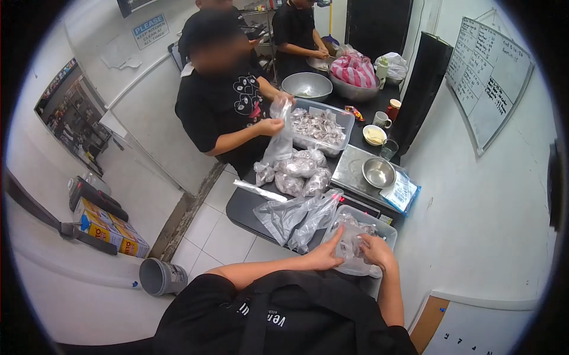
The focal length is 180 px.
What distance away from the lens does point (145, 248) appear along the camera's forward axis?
1284mm

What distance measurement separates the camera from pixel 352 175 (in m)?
0.736

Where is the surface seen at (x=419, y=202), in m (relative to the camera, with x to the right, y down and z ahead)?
(0.557, 0.069, 0.593)

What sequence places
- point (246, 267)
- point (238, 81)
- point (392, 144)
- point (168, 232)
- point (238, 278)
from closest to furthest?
point (238, 278) < point (246, 267) < point (238, 81) < point (392, 144) < point (168, 232)

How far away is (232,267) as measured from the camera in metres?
0.385

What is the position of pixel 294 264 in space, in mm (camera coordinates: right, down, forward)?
(25, 179, 387)

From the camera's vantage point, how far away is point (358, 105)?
111.3 centimetres

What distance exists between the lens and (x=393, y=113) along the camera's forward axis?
0.958 m

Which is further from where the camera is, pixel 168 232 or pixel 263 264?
pixel 168 232

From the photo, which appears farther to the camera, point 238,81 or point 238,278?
point 238,81

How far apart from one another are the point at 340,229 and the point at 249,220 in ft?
1.484

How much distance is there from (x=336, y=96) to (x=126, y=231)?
210.0cm

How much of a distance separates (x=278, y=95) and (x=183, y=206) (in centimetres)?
135.8

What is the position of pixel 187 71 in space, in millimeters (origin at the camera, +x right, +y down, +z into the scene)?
(-349, -414, 497)

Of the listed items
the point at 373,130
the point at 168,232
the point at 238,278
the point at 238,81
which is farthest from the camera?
the point at 168,232

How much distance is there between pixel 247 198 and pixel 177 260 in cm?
122.7

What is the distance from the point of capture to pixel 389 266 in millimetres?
340

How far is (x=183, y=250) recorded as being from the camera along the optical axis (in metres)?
1.482

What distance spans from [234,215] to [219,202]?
3.282ft

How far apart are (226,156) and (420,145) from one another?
993mm

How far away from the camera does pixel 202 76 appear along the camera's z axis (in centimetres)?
50.6

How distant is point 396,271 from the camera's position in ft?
1.094

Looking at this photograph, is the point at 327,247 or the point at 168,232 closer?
the point at 327,247
